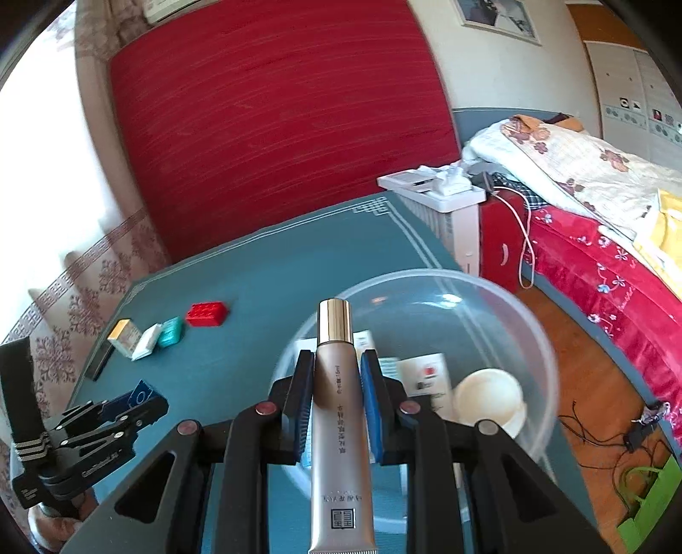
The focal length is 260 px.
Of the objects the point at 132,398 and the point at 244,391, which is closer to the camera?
the point at 132,398

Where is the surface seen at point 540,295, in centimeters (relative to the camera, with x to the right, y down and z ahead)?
(100.9, 1.5, 100.7)

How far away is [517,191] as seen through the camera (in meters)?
0.867

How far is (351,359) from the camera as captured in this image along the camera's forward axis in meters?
0.113

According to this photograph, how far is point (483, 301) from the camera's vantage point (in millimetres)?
213

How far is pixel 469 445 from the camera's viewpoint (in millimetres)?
62

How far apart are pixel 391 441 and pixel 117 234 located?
1160 millimetres

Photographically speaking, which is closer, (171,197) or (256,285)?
(256,285)

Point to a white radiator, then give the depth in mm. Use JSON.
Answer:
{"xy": [448, 213], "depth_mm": 774}

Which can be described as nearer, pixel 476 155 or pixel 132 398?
pixel 132 398

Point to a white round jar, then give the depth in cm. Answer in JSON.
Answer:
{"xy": [488, 399], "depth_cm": 14.4}

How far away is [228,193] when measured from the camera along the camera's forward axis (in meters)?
1.101

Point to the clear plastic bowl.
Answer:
(533, 341)

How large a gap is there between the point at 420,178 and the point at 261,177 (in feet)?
2.319

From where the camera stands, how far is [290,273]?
0.401 m

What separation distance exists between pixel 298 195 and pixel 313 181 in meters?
0.100

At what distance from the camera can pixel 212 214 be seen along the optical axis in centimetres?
112.9

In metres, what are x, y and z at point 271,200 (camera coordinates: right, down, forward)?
(-0.302, -0.437, 1.167)

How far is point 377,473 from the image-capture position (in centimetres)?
15.4

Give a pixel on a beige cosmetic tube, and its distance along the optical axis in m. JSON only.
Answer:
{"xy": [339, 409], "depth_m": 0.095}

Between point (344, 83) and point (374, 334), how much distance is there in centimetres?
127.3
